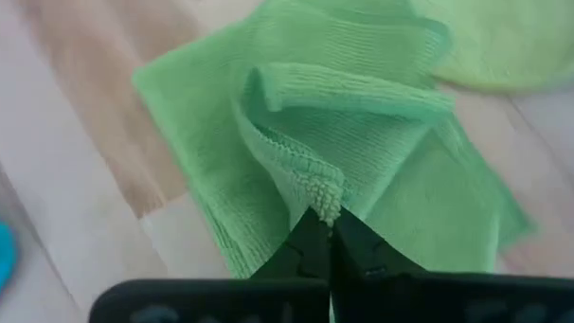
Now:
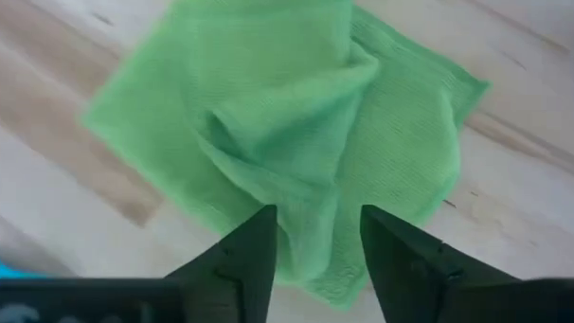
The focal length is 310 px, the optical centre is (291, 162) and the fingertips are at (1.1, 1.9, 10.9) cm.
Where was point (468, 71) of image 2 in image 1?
[518, 202]
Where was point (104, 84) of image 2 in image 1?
[170, 52]
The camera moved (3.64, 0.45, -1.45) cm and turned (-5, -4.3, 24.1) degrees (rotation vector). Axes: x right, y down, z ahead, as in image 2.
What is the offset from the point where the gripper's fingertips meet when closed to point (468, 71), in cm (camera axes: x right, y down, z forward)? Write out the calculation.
In image 1: (518, 202)
Lens distortion: small
Corrected for the turn = (518, 202) rotated by (5, 4.3, -24.1) degrees = (547, 70)
Shift in x = 547 - 468 = 79 px
Pixels from centre = 547 - 291 = 256 px
Depth = (focal length · move right - pixels from centre · move ahead) / shift = (310 · 3.64 - 256 · (-1.45)) / 79 = (1128.4 - (-371.2)) / 79 = 1499.6 / 79 = 19.0 cm
Right of the camera ≈ 11.0 cm
Down from the camera ≈ -5.6 cm
From the fingertips = (right, down, depth) - fingertips = (11.0, -5.6, 19.0) - (1.1, 1.9, 10.9) = (9.9, -7.5, 8.1) cm
If I closed now, would that point be between the fingertips? no
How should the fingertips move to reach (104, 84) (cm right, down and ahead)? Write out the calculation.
In image 1: (170, 52)
Lens distortion: small
Corrected for the turn = (170, 52) rotated by (5, 4.3, -24.1) degrees = (153, 80)
Shift in x = 153 - 104 = 49 px
Pixels from centre = 153 - 291 = -138 px
Depth = (focal length · move right - pixels from centre · move ahead) / shift = (310 · 3.64 - (-138) · (-1.45)) / 49 = (1128.4 - 200.1) / 49 = 928.3 / 49 = 18.9 cm
Right of the camera = (x - centre x) · depth / focal length = (104 - 291) · 18.9 / 310 = -11.4 cm
Down from the camera = (y - centre y) · depth / focal length = (84 - 162) · 18.9 / 310 = -4.8 cm
From the fingertips = (right, down, depth) - fingertips = (-11.4, -4.8, 18.9) - (1.1, 1.9, 10.9) = (-12.5, -6.7, 8.0) cm
If I closed now, would that point be between the fingertips? no
